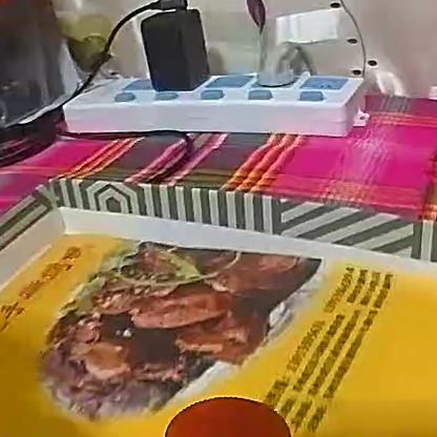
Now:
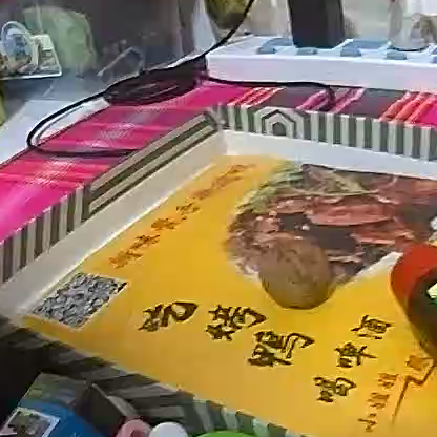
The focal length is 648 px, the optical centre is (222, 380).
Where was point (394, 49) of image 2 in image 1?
[259, 86]
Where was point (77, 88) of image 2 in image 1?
out of view
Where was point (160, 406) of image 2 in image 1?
out of view
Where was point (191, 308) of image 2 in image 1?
out of view
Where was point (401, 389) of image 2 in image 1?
out of view
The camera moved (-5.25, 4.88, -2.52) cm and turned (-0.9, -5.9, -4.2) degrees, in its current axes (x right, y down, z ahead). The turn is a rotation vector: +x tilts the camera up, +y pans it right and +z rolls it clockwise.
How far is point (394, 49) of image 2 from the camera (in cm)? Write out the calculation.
In image 1: (259, 86)
Lens distortion: too large to triangulate
Depth ≈ 50.2 cm
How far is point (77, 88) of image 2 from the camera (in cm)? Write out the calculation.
In image 1: out of view, so can't triangulate
Depth ≈ 60.1 cm
